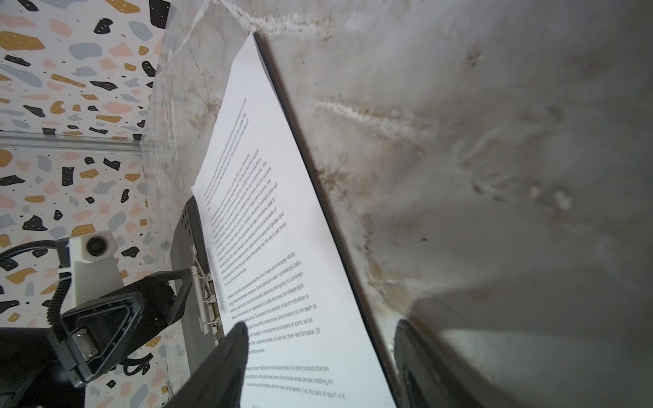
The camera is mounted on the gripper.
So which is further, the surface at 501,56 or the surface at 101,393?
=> the surface at 101,393
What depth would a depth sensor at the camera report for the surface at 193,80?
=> 0.29 m
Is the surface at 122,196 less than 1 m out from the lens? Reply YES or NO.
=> YES
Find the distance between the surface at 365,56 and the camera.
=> 0.10 m
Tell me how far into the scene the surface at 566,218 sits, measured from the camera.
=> 0.06 m
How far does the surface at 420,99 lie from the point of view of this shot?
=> 0.09 m
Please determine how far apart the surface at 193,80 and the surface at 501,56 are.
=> 0.33 m
